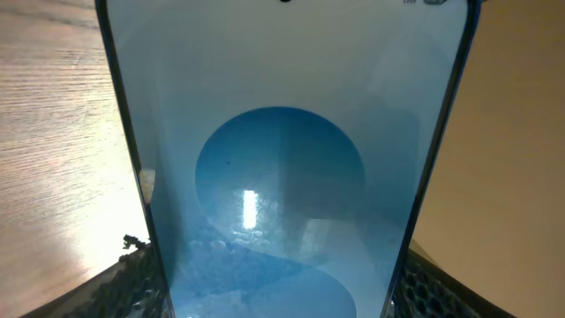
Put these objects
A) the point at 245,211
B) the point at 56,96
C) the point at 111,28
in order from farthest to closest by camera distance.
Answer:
the point at 56,96 → the point at 245,211 → the point at 111,28

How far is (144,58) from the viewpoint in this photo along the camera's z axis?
0.07 m

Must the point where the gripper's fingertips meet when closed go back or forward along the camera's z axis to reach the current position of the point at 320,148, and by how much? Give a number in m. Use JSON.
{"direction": "back", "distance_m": 0.019}

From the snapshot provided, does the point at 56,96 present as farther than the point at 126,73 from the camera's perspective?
Yes

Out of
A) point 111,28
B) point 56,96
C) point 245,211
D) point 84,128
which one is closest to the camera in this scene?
point 111,28

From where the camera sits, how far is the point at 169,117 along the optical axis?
0.07m

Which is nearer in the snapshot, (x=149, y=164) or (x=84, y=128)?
(x=149, y=164)

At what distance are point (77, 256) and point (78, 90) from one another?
0.18 meters

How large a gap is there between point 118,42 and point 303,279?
0.277 ft

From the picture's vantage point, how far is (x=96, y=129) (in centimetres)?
17.2

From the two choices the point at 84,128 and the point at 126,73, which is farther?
the point at 84,128

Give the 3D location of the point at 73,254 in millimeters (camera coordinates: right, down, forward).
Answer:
(-185, 84, 250)

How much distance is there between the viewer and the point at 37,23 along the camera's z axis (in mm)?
114

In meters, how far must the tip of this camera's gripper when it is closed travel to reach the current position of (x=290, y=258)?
0.007

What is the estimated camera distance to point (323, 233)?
8.7 centimetres

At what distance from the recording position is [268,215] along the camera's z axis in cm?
8.4

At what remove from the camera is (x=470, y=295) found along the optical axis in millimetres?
63

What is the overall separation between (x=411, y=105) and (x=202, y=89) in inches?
2.04

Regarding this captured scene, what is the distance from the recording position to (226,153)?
0.249ft

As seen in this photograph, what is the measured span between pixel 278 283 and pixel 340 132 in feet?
0.18

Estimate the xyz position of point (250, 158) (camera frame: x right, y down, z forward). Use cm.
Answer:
(-0.9, 0.0, 7.7)

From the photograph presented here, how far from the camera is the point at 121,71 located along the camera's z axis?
2.62 inches

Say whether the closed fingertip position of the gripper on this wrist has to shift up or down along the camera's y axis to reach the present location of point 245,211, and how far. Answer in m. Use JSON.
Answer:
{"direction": "up", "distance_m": 0.019}

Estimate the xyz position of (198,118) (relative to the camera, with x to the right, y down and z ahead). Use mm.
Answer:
(-21, -10, 72)

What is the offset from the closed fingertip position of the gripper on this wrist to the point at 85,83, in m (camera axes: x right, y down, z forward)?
(-0.101, -0.073, 0.051)

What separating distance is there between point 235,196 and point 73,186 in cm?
17.0

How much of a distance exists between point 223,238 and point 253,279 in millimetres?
19
